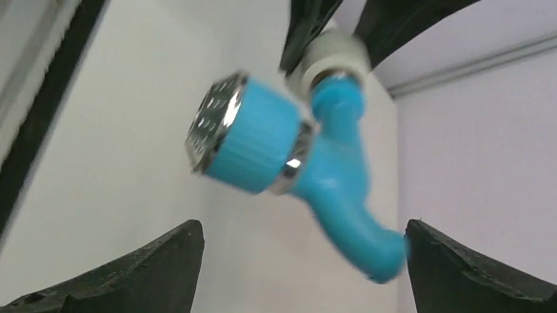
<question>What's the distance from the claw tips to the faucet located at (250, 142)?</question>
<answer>4.7 cm</answer>
